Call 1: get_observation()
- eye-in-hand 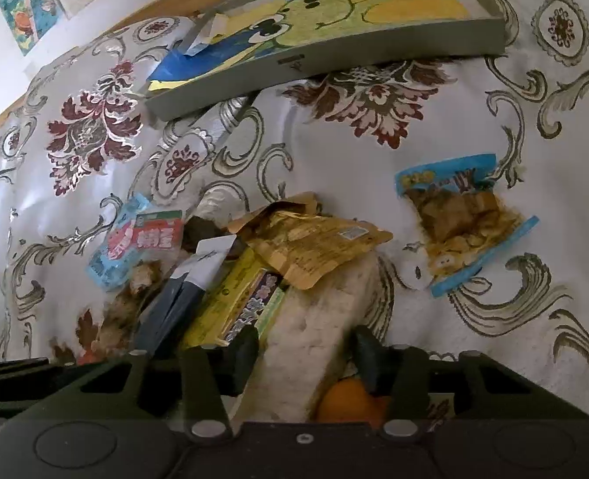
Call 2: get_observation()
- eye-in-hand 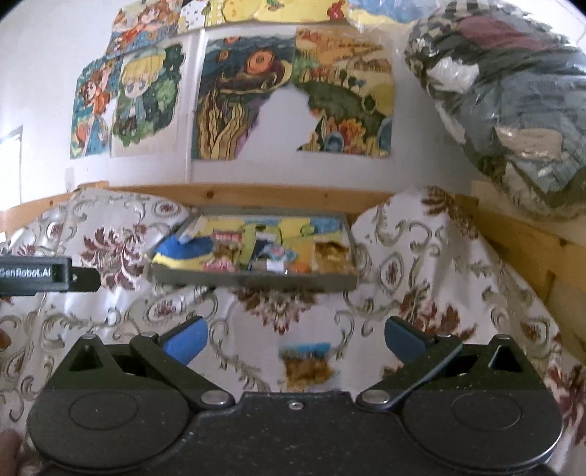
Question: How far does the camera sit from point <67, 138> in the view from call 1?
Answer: roughly 13.1 inches

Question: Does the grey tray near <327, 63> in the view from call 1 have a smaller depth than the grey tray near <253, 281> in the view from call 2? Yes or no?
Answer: yes

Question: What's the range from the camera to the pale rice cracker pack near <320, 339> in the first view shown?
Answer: roughly 5.5 inches

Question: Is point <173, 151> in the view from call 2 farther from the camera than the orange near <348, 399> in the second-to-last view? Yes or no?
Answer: yes

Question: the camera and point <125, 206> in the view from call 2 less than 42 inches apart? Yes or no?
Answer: yes

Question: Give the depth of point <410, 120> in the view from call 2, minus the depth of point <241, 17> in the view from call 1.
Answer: 8.2 inches

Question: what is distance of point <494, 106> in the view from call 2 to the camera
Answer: roughly 11.9 inches

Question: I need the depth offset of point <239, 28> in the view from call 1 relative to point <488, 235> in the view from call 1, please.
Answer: roughly 9.0 inches

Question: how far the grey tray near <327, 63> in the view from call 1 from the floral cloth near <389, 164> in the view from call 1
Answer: roughly 4.1 inches

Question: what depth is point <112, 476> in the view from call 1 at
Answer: roughly 1.4 inches

